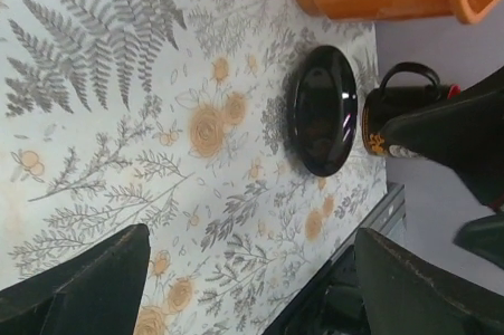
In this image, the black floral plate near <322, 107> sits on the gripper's right.
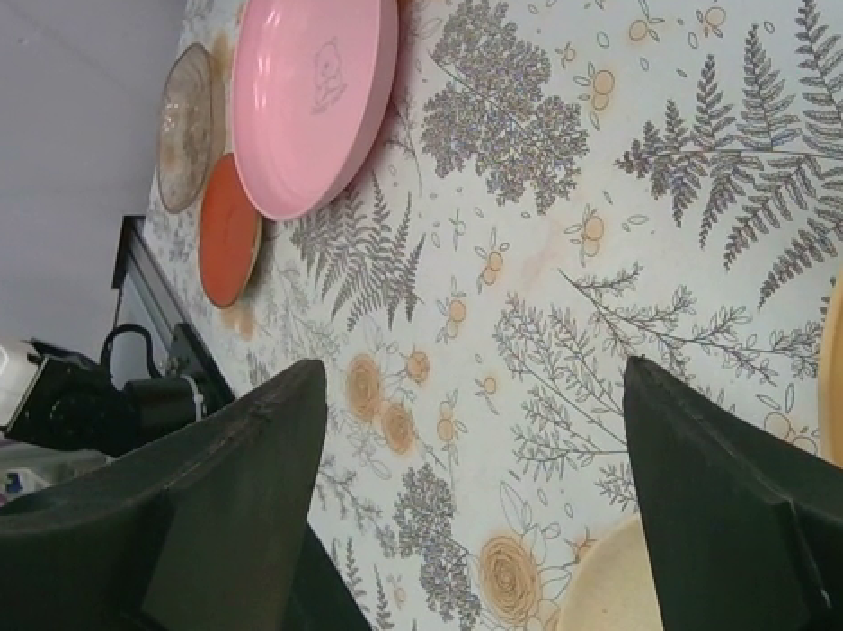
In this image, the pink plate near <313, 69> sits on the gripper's left.
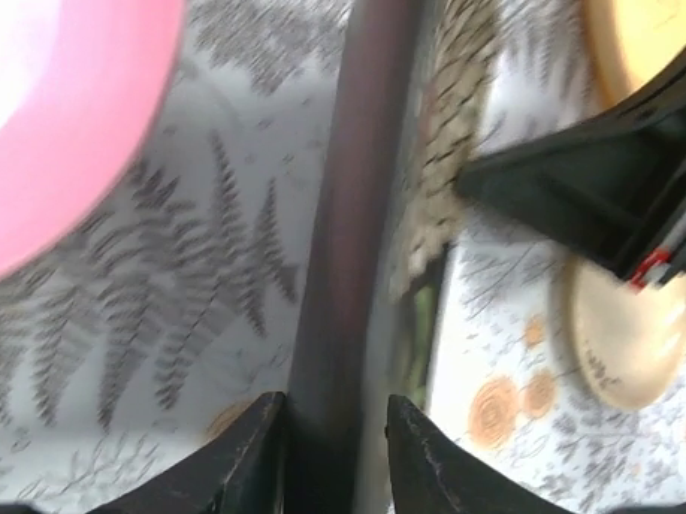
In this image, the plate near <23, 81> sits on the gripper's left.
